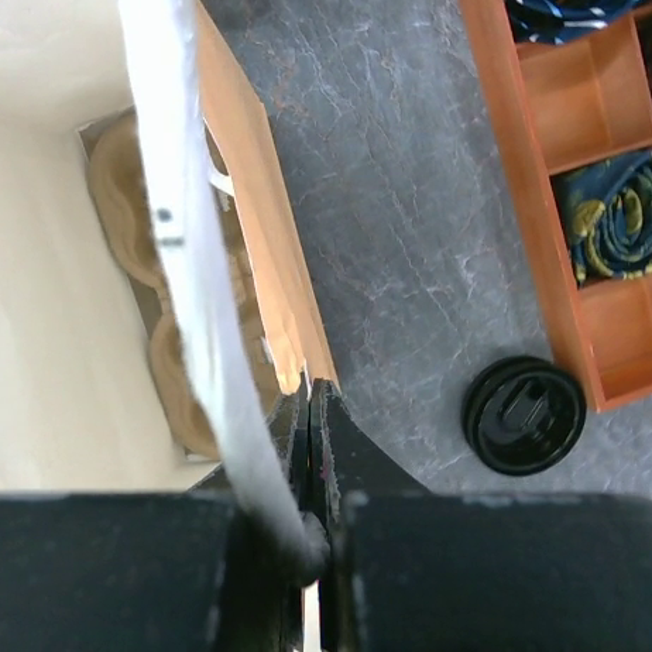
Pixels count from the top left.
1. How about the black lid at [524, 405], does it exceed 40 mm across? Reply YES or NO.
YES
